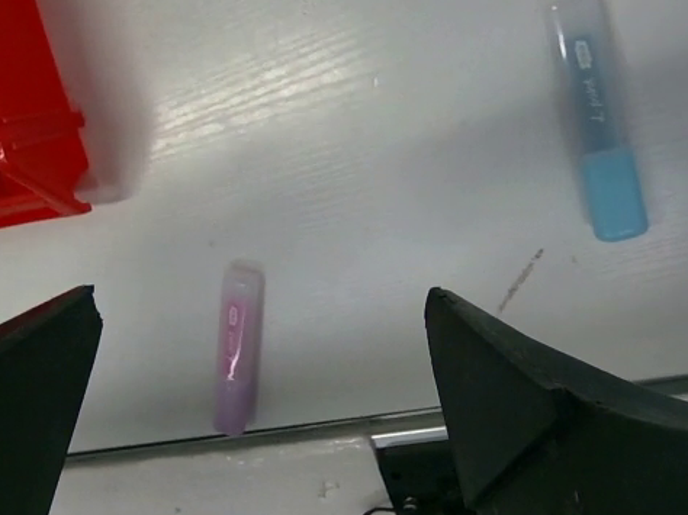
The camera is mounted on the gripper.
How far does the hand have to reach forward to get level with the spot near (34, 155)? 15.3 centimeters
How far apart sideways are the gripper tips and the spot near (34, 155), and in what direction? left by 13.4 centimeters
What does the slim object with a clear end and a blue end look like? It looks like a pen or marker with a clear cap.
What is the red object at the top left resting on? It is resting on a white surface.
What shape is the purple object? It is long and narrow, like a slim rod.
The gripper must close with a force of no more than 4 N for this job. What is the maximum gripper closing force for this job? 4 N
